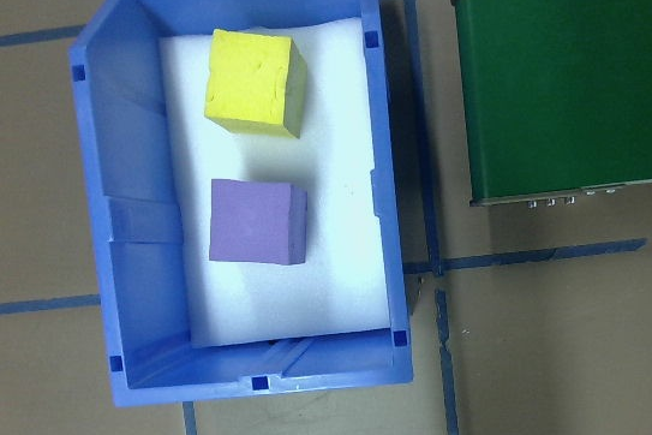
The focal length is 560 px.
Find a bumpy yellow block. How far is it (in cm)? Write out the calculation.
Location: (257, 82)
Edge pixels: (209, 78), (304, 88)
Apparent size = √((304 - 209)² + (88 - 78)²) = 96 px
Actual size ≈ 7.5 cm
Distance from the camera = focal length · actual size / apparent size = 560 · 7.5 / 96 = 43.8 cm
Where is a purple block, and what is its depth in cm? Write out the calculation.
Location: (257, 218)
Edge pixels: (257, 261), (259, 182)
Apparent size = √((259 - 257)² + (261 - 182)²) = 79 px
Actual size ≈ 5.8 cm
Distance from the camera = focal length · actual size / apparent size = 560 · 5.8 / 79 = 41.1 cm
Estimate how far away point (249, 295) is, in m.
0.478
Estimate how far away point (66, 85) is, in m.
0.500
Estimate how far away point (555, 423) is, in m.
0.508
